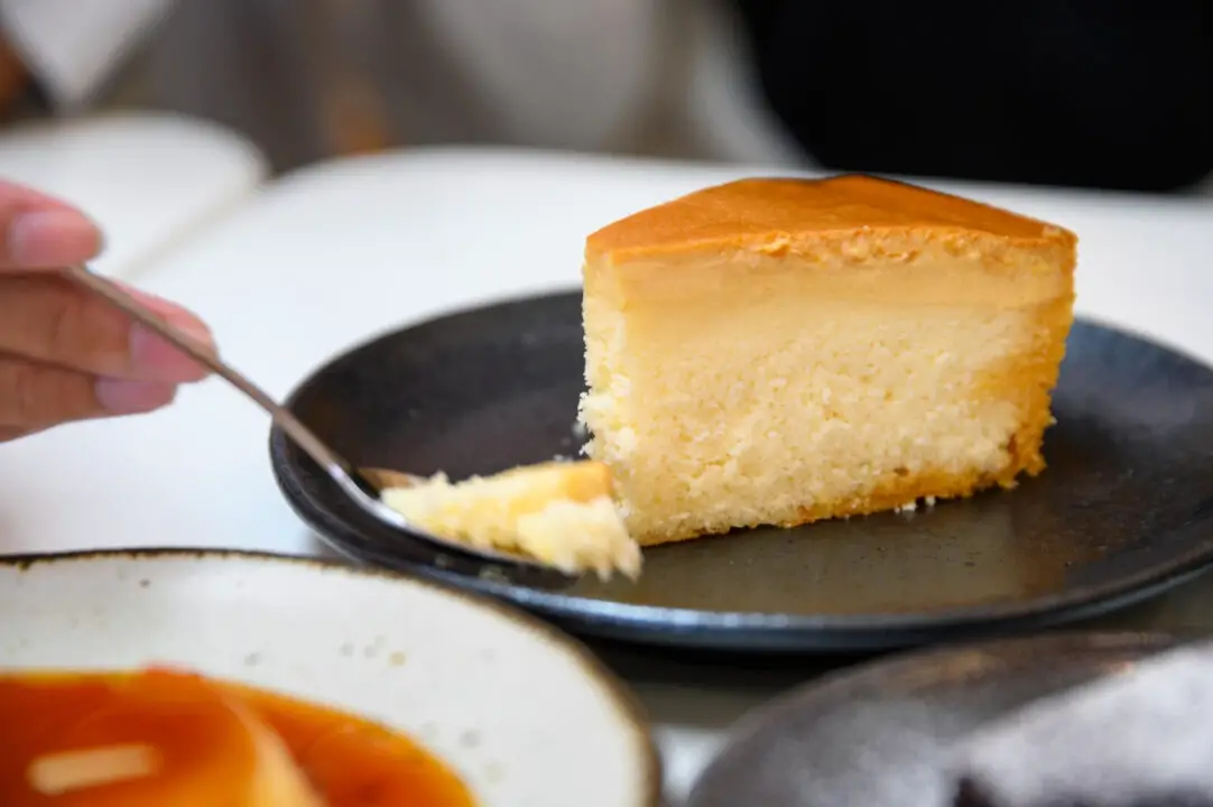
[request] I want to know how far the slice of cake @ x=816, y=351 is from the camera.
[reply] 336 mm.
